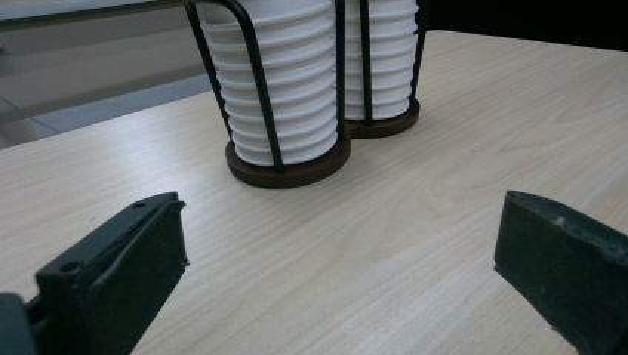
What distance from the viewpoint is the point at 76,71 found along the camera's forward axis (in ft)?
4.04

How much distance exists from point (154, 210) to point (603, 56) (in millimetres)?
582

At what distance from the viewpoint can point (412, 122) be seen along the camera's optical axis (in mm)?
299

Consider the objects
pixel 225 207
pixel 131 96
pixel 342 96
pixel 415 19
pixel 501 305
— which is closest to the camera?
pixel 501 305

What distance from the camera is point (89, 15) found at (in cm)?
117.9

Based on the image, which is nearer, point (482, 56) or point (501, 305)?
point (501, 305)

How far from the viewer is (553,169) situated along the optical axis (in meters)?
0.23

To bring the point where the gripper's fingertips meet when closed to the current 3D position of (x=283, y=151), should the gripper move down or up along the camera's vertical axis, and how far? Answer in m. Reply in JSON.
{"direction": "up", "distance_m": 0.026}

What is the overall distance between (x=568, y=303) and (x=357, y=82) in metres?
0.23

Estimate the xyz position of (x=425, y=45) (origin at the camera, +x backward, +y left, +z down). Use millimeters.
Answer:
(-543, -189, -226)

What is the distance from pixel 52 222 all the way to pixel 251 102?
6.31 inches

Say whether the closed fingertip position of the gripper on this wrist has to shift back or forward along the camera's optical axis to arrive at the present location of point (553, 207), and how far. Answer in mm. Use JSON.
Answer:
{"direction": "back", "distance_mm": 39}

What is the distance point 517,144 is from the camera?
265 mm

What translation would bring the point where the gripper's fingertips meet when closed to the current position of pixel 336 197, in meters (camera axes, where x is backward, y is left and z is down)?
(-0.109, -0.006, 0.006)

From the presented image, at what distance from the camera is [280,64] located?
19.4cm

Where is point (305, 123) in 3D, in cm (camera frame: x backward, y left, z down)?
(-22.3, 0.6, -3.8)

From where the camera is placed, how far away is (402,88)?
283 millimetres

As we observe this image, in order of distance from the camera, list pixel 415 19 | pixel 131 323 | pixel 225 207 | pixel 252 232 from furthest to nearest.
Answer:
pixel 415 19 → pixel 225 207 → pixel 252 232 → pixel 131 323

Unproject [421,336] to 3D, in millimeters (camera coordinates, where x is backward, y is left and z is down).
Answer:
(-139, -46, 69)

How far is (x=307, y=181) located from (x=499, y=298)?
0.14 meters

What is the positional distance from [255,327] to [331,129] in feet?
0.49

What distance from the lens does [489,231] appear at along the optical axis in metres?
0.19

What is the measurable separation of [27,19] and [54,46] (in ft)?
0.32

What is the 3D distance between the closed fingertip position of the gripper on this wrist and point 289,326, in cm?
7.2

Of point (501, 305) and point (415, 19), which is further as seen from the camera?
point (415, 19)

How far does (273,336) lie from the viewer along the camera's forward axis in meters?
0.14

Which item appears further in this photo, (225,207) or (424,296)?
(225,207)
